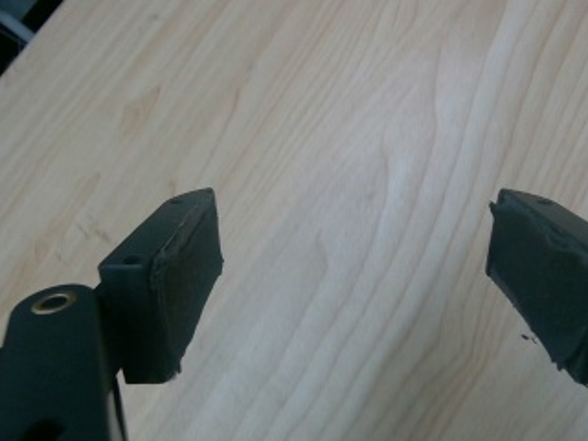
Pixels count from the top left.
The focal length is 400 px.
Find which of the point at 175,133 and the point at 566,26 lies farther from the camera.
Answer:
point at 175,133
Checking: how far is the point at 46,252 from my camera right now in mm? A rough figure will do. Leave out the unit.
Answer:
251
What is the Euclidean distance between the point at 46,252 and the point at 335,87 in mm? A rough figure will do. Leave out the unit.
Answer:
197
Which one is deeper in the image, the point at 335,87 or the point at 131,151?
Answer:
point at 131,151
